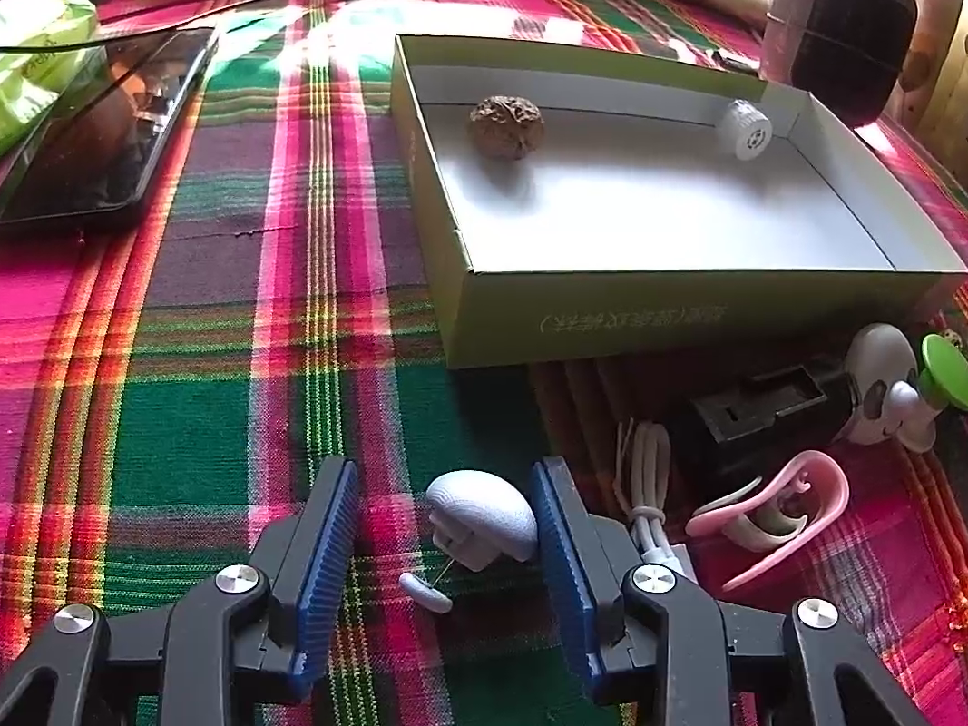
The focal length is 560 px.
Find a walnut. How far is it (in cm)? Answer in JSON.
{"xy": [506, 129], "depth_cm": 19.7}
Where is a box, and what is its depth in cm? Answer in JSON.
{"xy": [627, 235], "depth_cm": 19.5}
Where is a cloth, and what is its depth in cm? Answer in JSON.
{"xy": [37, 427], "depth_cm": 12.3}
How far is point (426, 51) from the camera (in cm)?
21.7
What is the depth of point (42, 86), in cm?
20.4
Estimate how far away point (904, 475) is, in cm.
14.2
